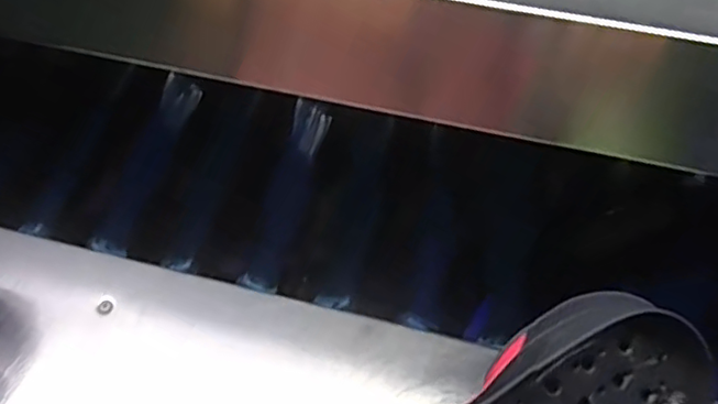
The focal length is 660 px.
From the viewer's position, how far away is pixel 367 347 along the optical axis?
2.266 ft

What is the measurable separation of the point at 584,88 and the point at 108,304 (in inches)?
20.52

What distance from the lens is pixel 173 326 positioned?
685 mm

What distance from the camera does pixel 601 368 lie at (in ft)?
1.365

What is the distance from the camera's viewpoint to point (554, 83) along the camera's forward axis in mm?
635

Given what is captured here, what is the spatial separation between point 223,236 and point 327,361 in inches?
8.54

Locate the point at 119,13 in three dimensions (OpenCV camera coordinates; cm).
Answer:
(-28.1, -21.9, 73.8)

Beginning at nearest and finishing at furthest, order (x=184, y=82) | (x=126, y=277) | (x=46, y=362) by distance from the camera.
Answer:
(x=46, y=362) → (x=126, y=277) → (x=184, y=82)

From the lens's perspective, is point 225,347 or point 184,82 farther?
point 184,82

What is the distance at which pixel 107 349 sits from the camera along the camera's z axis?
25.82 inches

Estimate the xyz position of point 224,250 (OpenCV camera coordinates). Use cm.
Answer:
(-16.7, 6.0, 78.7)

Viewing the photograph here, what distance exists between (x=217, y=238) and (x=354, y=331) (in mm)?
219

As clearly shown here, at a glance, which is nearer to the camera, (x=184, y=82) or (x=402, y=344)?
(x=402, y=344)

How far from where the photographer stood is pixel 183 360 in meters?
0.664

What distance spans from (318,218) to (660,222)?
401mm

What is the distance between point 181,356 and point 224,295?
0.266ft

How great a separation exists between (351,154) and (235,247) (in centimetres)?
21.5

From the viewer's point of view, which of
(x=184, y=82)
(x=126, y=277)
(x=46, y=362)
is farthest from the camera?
(x=184, y=82)

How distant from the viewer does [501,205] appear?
32.03 inches

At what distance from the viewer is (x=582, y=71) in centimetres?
63.2

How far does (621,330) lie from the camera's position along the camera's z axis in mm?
418

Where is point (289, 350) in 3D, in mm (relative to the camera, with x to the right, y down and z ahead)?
(-75, 155, 679)

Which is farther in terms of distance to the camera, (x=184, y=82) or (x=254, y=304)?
(x=184, y=82)
